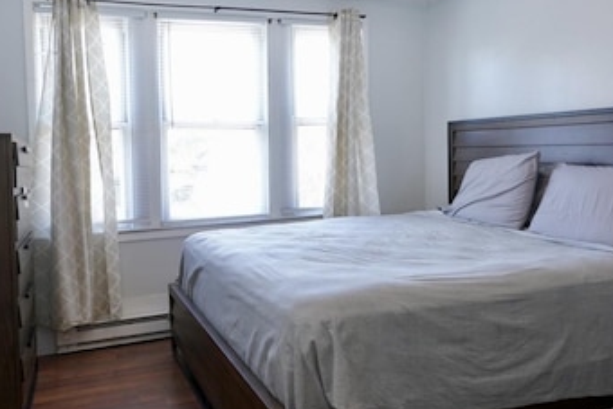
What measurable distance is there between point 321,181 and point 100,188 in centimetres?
174

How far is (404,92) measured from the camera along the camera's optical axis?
4.58m

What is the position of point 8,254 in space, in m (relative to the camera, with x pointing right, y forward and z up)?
(-1.32, 2.30, -0.22)

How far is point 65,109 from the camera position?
3.37m

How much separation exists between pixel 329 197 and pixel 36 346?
7.63ft

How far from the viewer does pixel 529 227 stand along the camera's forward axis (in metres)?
3.10

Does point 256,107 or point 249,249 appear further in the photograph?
point 256,107

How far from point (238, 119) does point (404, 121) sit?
1499mm

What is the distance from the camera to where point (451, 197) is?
14.0 ft

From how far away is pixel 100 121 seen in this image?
3.47 metres

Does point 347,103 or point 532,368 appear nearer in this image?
point 532,368

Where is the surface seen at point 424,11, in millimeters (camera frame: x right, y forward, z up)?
(1036, 4563, 1700)

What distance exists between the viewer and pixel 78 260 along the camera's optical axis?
3.43 m

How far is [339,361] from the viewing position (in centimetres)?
168

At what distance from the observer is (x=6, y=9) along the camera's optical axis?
3.37 meters

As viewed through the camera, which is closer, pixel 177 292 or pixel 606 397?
pixel 606 397

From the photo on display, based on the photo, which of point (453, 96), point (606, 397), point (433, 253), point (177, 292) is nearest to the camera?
point (606, 397)

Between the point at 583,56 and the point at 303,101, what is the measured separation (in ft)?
6.58

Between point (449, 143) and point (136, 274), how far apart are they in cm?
263

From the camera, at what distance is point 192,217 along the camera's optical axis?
13.1ft

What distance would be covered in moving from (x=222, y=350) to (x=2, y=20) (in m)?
2.73

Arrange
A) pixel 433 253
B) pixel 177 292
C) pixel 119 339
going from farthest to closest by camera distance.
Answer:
pixel 119 339, pixel 177 292, pixel 433 253

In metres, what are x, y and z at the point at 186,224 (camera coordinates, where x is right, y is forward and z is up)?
(-0.91, 3.94, -0.14)
